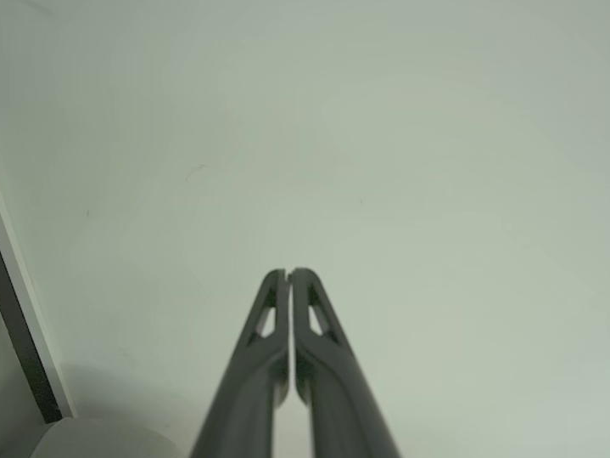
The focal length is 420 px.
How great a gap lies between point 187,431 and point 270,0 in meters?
0.780

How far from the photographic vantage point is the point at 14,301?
0.665m

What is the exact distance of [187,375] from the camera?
75.1 centimetres

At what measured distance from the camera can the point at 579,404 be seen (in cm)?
80.5

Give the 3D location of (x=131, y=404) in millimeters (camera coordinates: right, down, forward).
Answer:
(-344, 348, 782)

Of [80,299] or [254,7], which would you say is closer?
[254,7]

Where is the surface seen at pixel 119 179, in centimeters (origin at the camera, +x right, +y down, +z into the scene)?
(-27.1, -7.2, 59.2)

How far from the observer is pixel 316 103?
0.561m

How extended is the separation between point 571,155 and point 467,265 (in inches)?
8.33

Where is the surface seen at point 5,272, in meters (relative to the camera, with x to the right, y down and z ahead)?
(-0.492, 0.070, 0.642)

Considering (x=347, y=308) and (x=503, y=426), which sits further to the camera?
(x=503, y=426)

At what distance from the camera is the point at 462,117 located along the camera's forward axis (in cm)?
57.7

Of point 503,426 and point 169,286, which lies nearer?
point 169,286

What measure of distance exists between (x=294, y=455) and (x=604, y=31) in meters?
0.867

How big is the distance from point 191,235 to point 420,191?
35.0cm

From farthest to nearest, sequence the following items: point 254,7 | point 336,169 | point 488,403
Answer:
1. point 488,403
2. point 336,169
3. point 254,7

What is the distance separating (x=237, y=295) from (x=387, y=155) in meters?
0.324

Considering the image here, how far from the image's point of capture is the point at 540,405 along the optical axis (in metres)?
0.805

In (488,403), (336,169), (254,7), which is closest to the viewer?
(254,7)

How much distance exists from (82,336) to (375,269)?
0.527 meters

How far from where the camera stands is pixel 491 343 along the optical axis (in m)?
0.740

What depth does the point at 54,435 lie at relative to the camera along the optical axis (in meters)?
0.664

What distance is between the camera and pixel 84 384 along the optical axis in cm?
75.7
